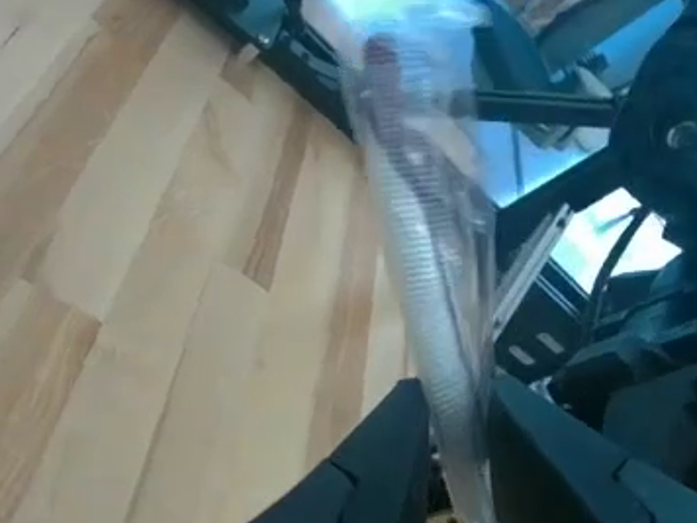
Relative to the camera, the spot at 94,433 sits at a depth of 29.8 cm.
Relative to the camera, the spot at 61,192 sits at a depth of 34.7 cm.
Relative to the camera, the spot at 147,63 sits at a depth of 44.4 cm.
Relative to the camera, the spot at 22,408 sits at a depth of 28.2 cm.
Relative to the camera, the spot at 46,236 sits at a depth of 32.9 cm.
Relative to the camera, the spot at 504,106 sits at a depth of 55.2 cm.
